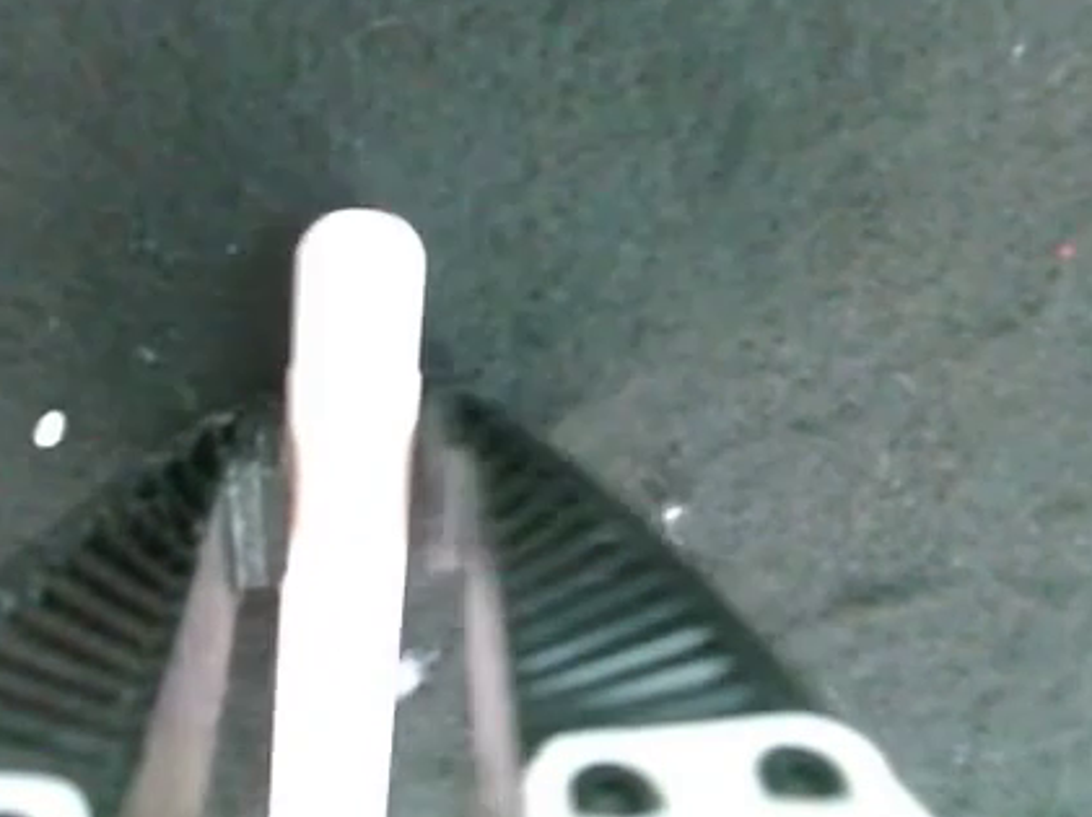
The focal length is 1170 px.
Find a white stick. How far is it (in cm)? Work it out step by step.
Location: (361, 268)
Opposite edges: (289, 541), (405, 547)
Apparent size = sqrt((405 - 289)^2 + (547 - 541)^2) = 116 px
Actual size: about 1.2 cm
Depth = focal length * actual size / apparent size = 1170 * 1.2 / 116 = 12.1 cm
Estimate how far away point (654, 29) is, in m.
0.114
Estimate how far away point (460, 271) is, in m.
0.119
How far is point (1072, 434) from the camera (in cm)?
13.6
